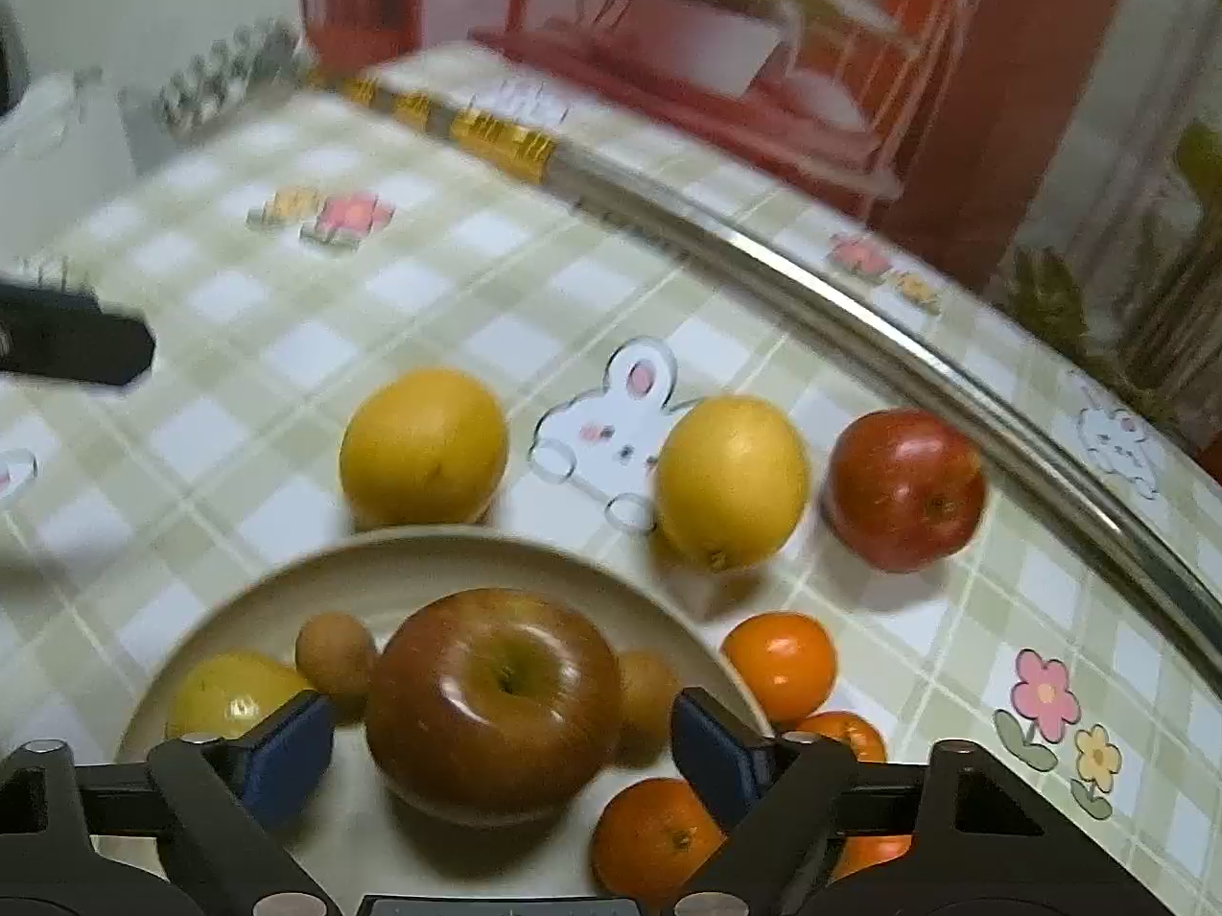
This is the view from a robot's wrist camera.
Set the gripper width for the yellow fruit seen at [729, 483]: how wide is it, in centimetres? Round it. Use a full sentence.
A grasp on the yellow fruit seen at [729, 483] requires a jaw opening of about 5 cm.

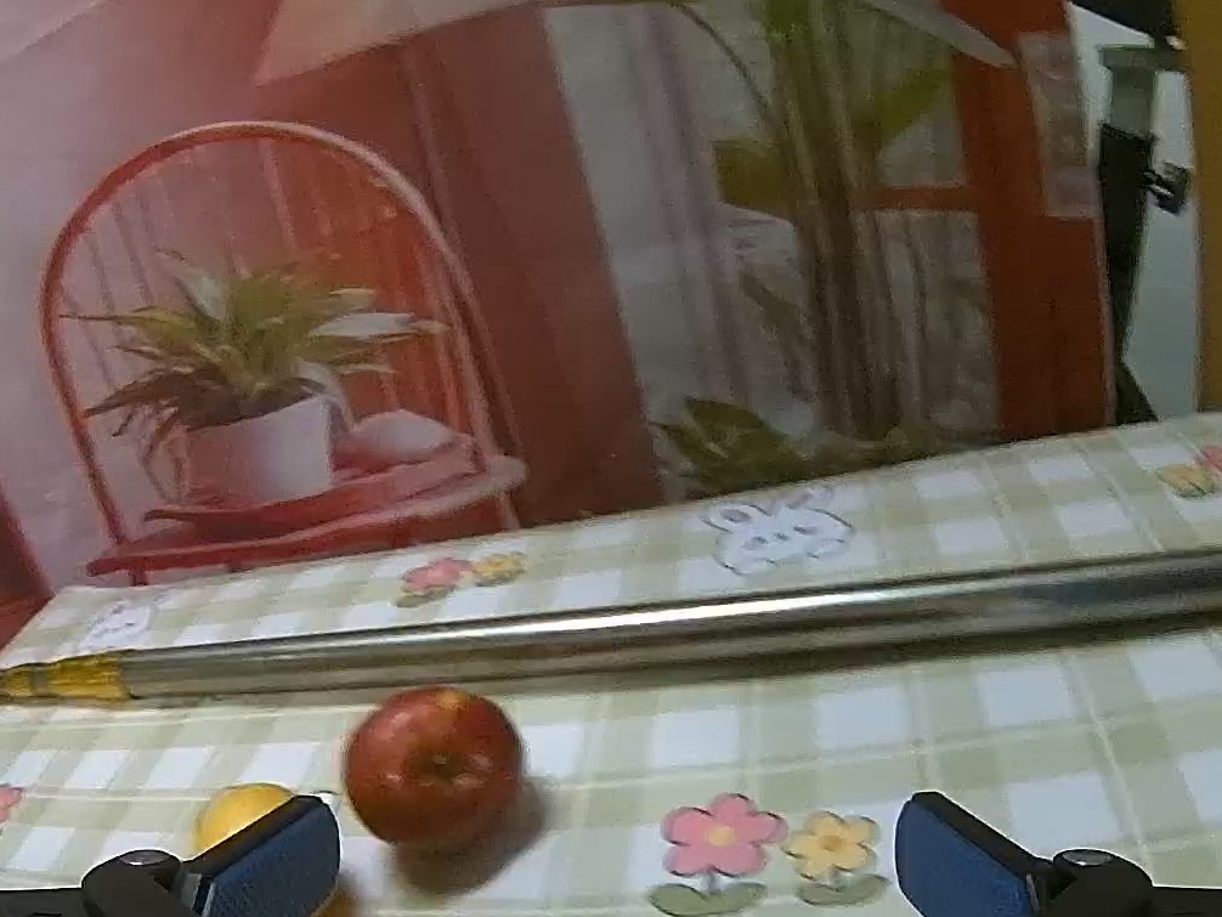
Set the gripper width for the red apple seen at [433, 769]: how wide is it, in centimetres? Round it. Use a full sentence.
A grasp on the red apple seen at [433, 769] requires a jaw opening of about 7 cm.

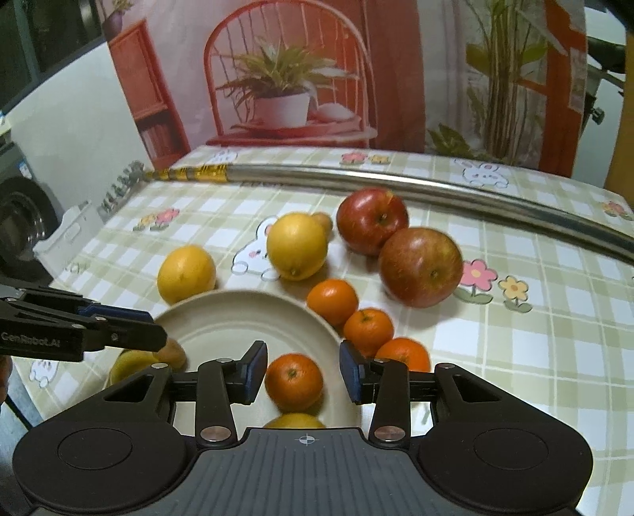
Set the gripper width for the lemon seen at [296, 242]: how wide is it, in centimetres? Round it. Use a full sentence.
A grasp on the lemon seen at [296, 242] requires a jaw opening of about 5 cm.

